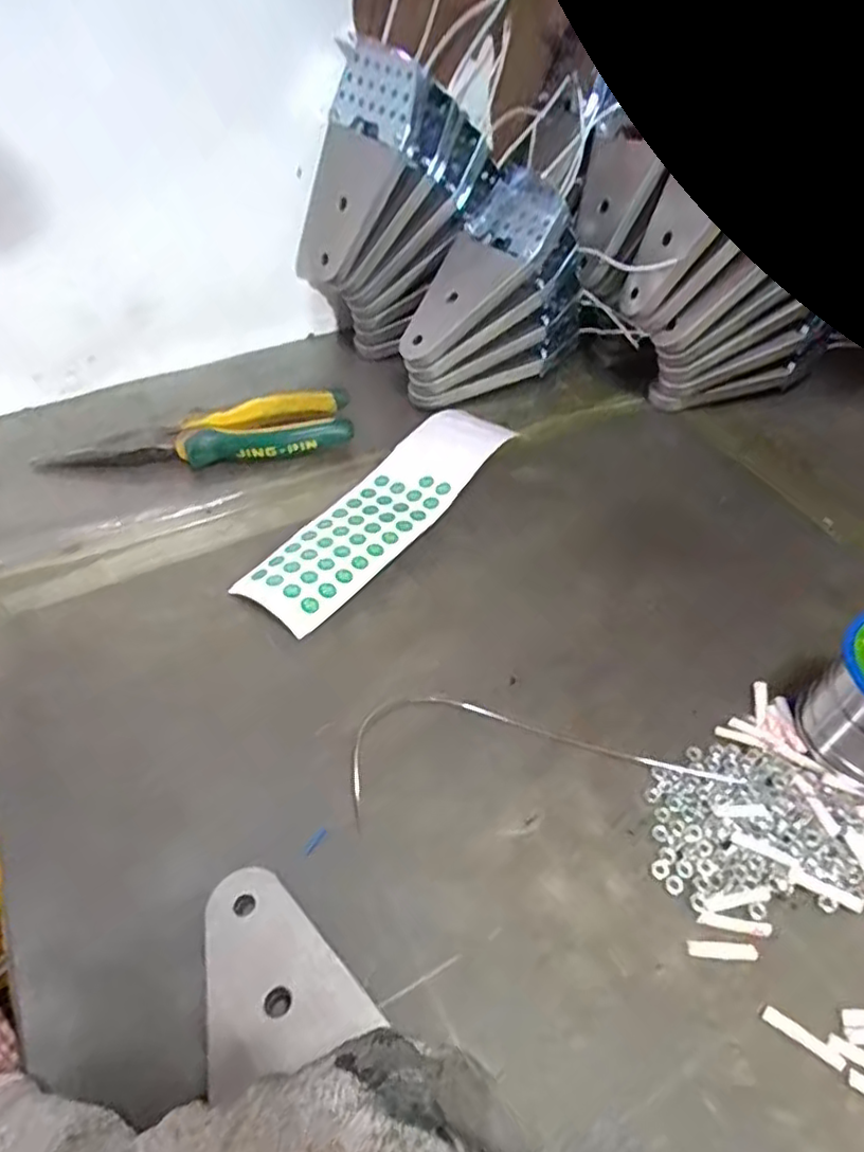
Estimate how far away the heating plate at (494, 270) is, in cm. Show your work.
Opposite edges: (550, 186), (409, 367)
Physical size across the view ≈ 15.5 cm
Apparent size = sqrt((550 - 409)^2 + (367 - 186)^2) = 229 px
Focal length ≈ 670 px
Distance = focal length * physical size / apparent size = 670 * 15.5 / 229 = 45.3 cm
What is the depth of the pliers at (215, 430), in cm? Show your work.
Opposite edges: (37, 466), (346, 404)
Physical size across the view ≈ 20.2 cm
Apparent size = sqrt((346 - 37)^2 + (466 - 404)^2) = 315 px
Distance = focal length * physical size / apparent size = 670 * 20.2 / 315 = 43.0 cm
